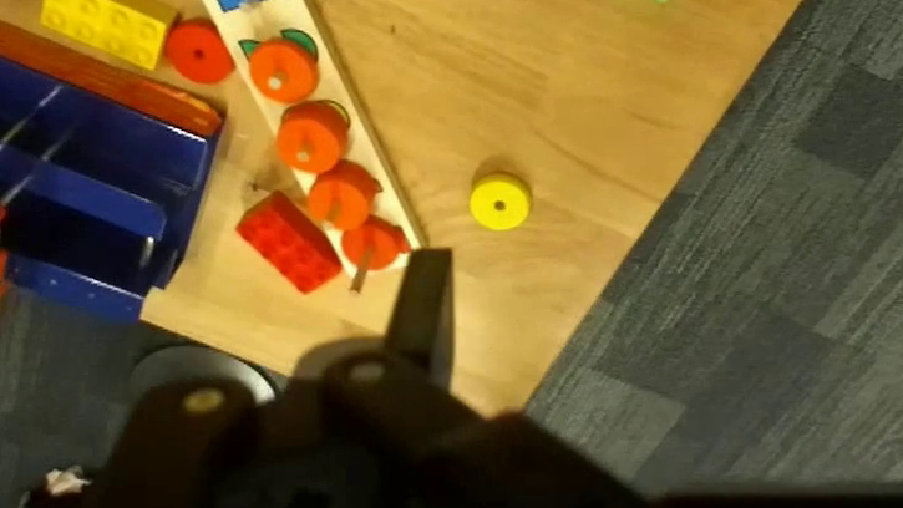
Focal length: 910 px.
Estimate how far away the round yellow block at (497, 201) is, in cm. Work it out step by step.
Real size ≈ 3.7 cm
Edge pixels: (470, 201), (531, 201)
Apparent size = 531 − 470 = 61 px
Depth = focal length × real size ÷ apparent size = 910 × 3.7 ÷ 61 = 55.2 cm
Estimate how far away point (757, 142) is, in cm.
150.9
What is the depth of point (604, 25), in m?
0.498
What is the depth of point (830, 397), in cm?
181.8
